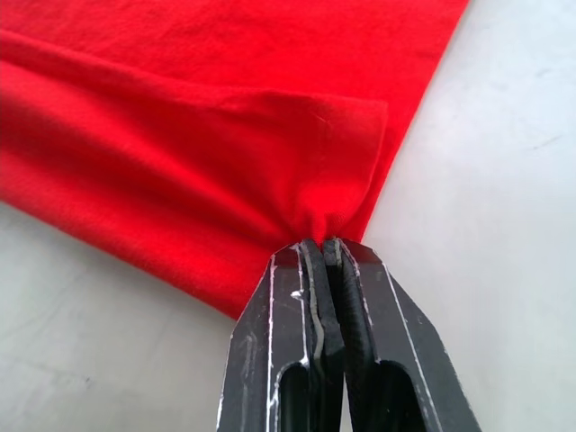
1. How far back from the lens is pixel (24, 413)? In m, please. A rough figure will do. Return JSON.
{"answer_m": 0.10}
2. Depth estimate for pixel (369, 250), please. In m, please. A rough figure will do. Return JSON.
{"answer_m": 0.08}
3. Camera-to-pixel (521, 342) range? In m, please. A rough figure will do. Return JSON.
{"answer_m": 0.09}
